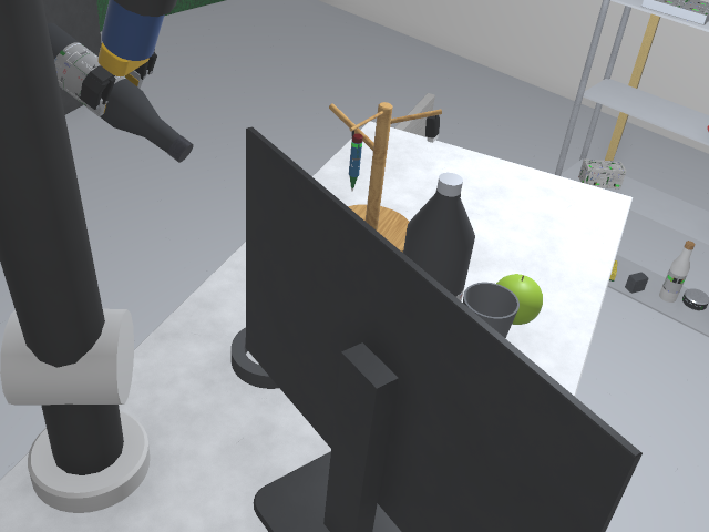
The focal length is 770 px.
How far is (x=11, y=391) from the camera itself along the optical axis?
78.3 cm

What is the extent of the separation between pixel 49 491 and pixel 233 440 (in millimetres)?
218

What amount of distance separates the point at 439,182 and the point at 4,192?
0.490 metres

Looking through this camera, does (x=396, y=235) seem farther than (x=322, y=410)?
Yes

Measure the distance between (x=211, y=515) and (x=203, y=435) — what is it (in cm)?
12.0

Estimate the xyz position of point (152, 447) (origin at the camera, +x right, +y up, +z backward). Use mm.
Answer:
(-249, -223, -969)

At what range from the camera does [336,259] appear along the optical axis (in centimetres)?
73.5

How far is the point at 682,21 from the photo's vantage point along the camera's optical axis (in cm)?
214.7

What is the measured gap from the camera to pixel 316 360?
83.6cm

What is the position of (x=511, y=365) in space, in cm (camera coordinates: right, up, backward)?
(11.6, -7.4, -57.0)

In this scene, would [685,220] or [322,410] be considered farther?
[685,220]

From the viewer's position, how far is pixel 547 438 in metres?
0.561

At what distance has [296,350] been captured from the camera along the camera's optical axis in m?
0.870

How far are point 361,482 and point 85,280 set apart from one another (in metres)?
0.329

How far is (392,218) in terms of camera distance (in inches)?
54.93

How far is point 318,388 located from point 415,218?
255 mm

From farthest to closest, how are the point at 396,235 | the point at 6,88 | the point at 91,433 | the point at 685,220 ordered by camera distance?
the point at 685,220, the point at 396,235, the point at 91,433, the point at 6,88

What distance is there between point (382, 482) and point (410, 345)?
197 mm

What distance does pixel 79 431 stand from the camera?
0.844m

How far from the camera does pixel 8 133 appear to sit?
58.9cm

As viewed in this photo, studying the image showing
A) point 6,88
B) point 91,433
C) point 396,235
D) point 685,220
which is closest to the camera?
point 6,88

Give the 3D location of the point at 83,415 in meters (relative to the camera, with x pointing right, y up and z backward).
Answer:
(-0.285, -0.157, -0.832)
